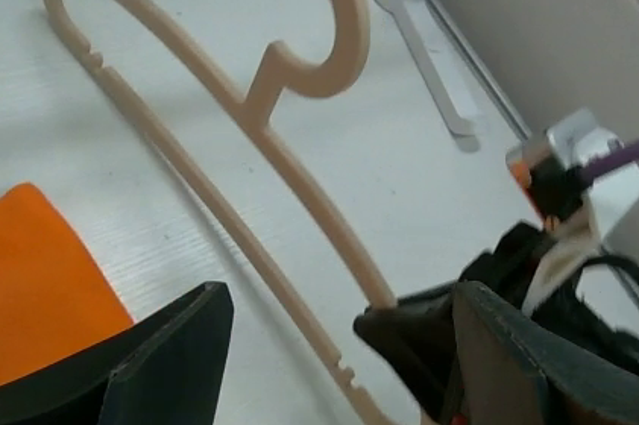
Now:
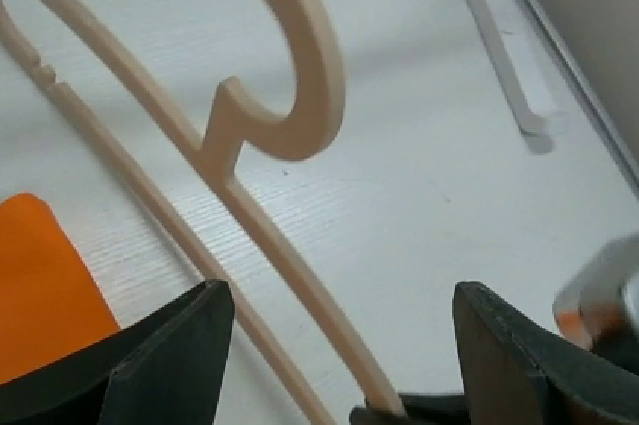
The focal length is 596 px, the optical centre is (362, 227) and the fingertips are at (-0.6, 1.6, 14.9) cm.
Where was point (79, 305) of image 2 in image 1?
[79, 285]
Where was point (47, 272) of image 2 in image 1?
[47, 255]
